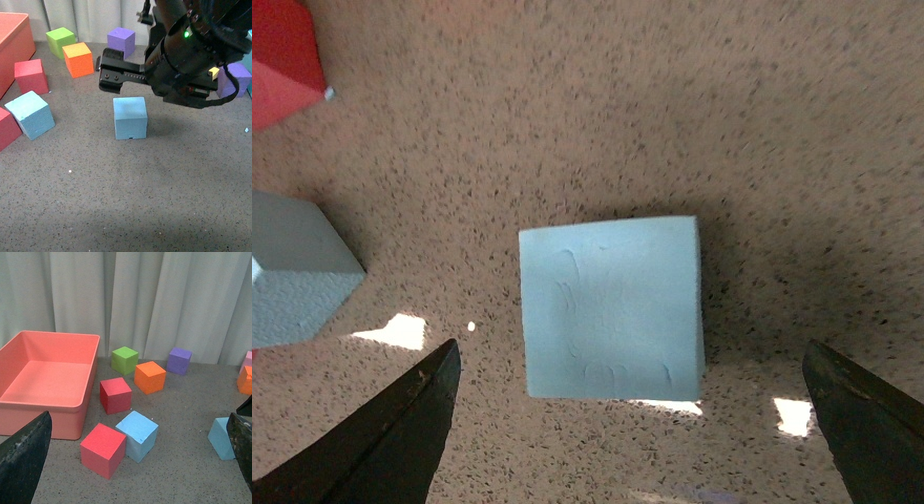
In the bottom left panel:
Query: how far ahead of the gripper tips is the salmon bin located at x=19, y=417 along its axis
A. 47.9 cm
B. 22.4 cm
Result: B. 22.4 cm
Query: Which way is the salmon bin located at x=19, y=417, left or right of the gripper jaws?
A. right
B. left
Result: B. left
